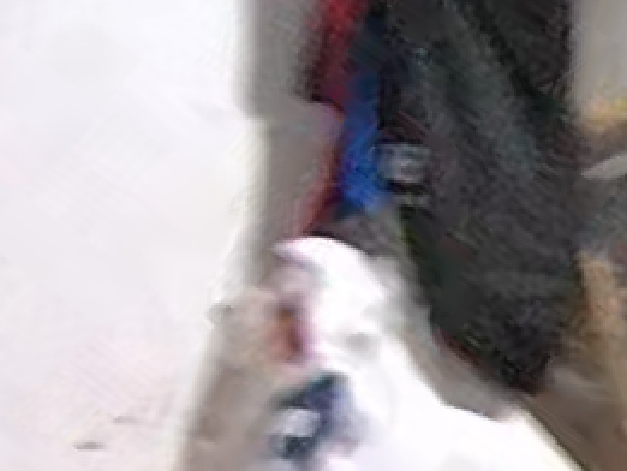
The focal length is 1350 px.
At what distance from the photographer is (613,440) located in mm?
1049

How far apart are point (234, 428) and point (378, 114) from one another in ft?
0.85

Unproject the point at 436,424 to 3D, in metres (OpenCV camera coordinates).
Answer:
(0.091, 0.141, 1.000)

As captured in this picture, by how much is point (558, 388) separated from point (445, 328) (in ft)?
0.38

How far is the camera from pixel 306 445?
92.9cm

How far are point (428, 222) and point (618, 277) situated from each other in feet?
0.54

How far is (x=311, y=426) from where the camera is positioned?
3.059 ft

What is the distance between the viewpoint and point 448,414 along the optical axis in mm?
1000

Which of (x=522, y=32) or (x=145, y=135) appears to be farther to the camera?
(x=145, y=135)

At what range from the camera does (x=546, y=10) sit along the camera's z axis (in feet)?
3.19

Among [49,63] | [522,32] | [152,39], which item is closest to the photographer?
[522,32]

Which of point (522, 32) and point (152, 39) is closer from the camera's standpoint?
point (522, 32)

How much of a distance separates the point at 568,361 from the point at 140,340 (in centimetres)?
41.7

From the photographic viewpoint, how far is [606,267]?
1003 mm

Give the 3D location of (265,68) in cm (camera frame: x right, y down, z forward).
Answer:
(-3.7, -13.1, 107.0)

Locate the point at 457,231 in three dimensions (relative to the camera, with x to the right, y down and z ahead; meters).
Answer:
(0.102, -0.003, 0.957)

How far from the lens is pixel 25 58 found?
3.538 feet

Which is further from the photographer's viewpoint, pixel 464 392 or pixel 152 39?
pixel 152 39

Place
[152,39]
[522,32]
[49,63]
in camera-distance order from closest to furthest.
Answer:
1. [522,32]
2. [49,63]
3. [152,39]

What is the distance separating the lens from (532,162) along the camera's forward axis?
965mm

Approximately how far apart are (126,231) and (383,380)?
0.39 metres

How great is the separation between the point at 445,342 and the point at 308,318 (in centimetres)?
10.1

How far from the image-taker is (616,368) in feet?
3.40
